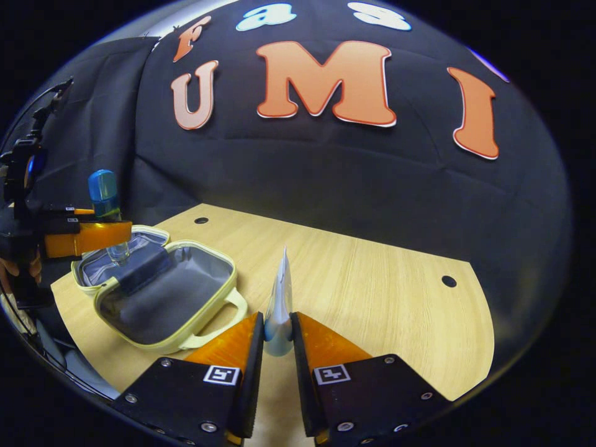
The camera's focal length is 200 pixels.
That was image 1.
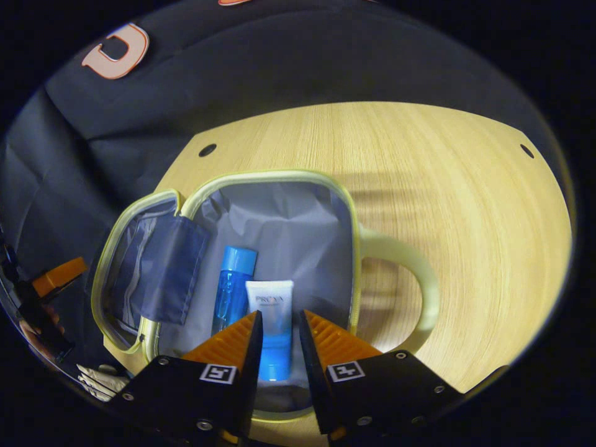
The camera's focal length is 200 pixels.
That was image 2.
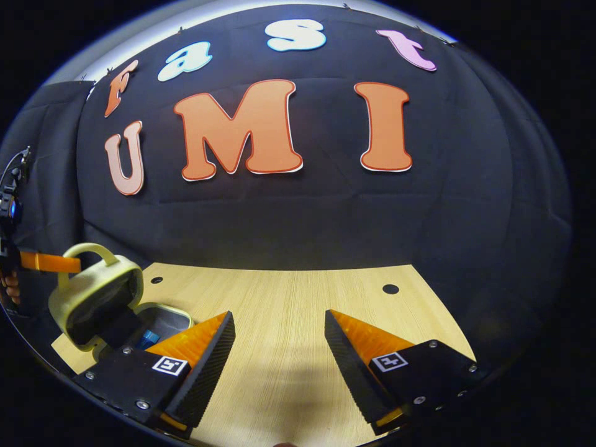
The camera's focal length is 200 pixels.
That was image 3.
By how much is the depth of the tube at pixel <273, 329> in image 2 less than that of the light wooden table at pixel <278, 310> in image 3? 32.6 cm
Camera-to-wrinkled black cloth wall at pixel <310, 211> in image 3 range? about 54.0 cm
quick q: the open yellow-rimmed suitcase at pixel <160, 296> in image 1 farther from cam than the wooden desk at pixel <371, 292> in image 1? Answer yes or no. no
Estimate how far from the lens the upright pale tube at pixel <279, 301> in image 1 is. about 12.4 cm
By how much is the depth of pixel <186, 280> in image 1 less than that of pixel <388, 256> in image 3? 22.4 cm
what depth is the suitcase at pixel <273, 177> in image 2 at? about 20.6 cm
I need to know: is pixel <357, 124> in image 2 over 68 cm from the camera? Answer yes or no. no
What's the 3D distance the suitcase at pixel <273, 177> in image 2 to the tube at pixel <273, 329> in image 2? about 16.9 cm
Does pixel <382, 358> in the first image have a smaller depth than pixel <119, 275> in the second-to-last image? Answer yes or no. yes
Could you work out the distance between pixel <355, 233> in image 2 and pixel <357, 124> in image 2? about 28.3 cm
